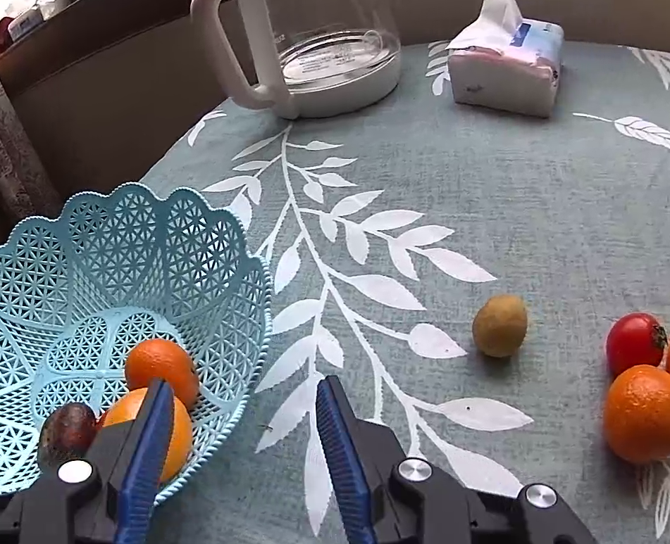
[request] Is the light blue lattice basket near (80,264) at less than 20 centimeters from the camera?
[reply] nope
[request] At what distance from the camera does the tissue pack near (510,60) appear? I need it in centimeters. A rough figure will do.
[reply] 30 centimeters
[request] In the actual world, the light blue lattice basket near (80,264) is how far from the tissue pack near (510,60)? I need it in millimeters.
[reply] 360 millimeters
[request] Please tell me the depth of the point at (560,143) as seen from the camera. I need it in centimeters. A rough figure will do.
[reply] 28 centimeters
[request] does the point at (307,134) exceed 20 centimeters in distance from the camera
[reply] yep
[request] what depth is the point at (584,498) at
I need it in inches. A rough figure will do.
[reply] 5 inches
